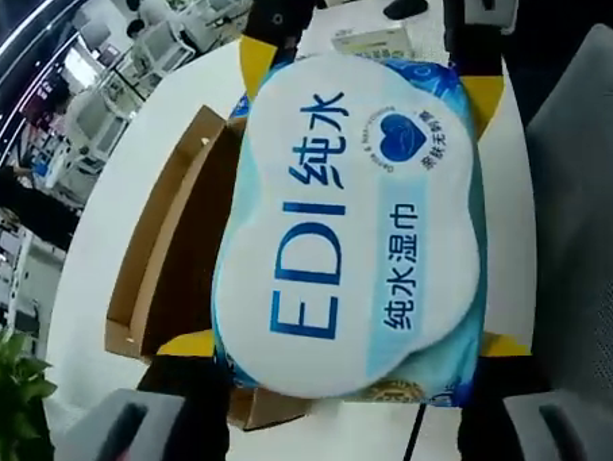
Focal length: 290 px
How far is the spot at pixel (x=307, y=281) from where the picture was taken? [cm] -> Roughly 7.5 centimeters.
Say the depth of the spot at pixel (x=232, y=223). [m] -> Looks like 0.085 meters.
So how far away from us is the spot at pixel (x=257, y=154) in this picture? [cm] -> 8.8 centimeters.
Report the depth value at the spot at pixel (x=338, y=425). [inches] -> Somewhere near 8.5 inches.
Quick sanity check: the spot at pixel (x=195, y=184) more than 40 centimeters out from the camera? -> No
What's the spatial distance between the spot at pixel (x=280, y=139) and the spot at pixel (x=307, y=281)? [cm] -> It comes to 4.5 centimeters.
